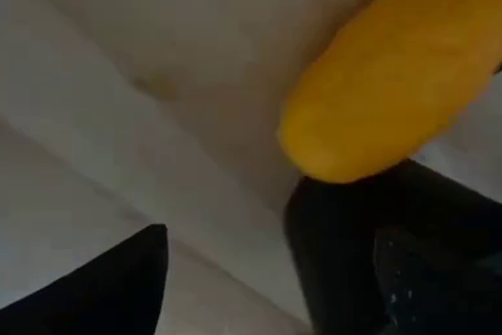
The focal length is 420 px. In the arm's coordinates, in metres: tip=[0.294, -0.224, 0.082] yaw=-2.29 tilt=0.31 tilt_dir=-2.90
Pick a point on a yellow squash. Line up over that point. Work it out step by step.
Yellow squash: at (404, 73)
Where the gripper would land: (211, 118)
Gap right in the picture: about 0.062 m
Gap up in the picture: about 0.026 m
Picture right, in the arm's axes = (cos(yaw), sin(yaw)) = (cos(-2.29), sin(-2.29)) = (-0.659, -0.752)
Picture up, in the arm's axes = (-sin(yaw), cos(yaw)) = (0.752, -0.659)
Move = gap right * picture right + gap up * picture up = 0.062 * (-0.659, -0.752) + 0.026 * (0.752, -0.659) = (-0.021, -0.064) m
Goal = tip + move = (0.294, -0.224) + (-0.021, -0.064) = (0.273, -0.288) m
Distance to move = sqrt((-0.021)^2 + (-0.064)^2) = 0.067 m
Lined up before the move (within 0.02 m)? 0.067 >= 0.02, so no
